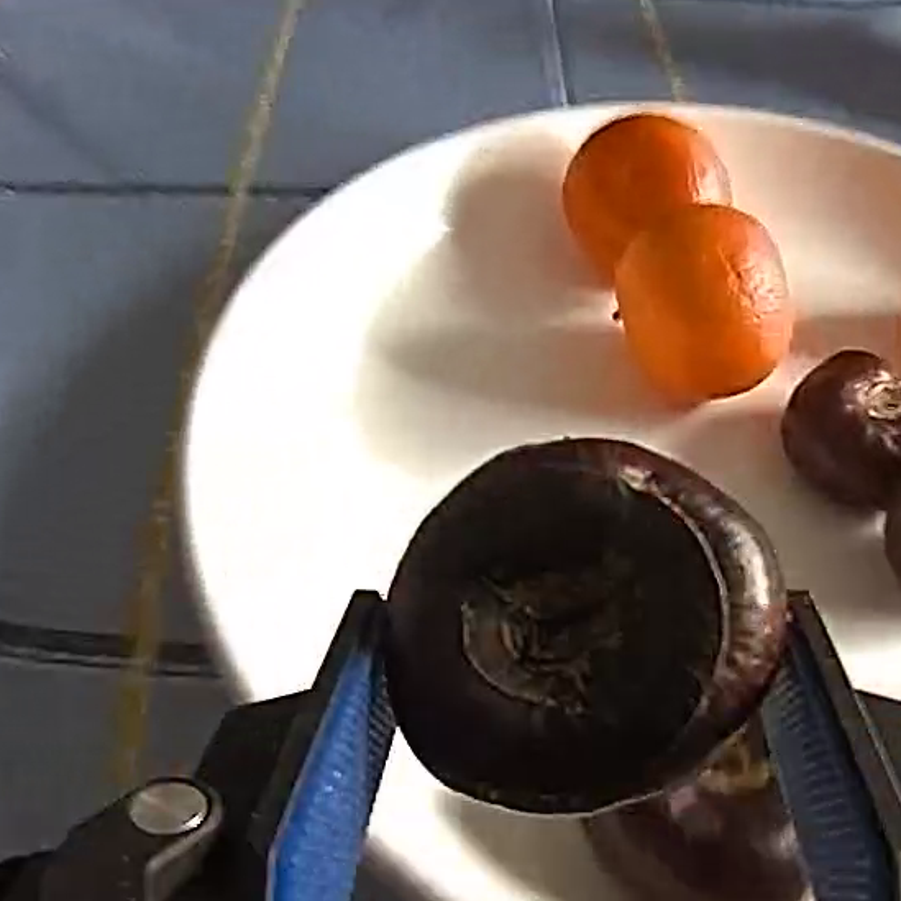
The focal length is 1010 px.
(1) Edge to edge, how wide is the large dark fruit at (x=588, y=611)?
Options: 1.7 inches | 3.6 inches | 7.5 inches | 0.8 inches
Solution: 1.7 inches
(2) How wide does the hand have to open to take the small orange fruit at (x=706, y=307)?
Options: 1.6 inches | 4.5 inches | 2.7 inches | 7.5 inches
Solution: 1.6 inches
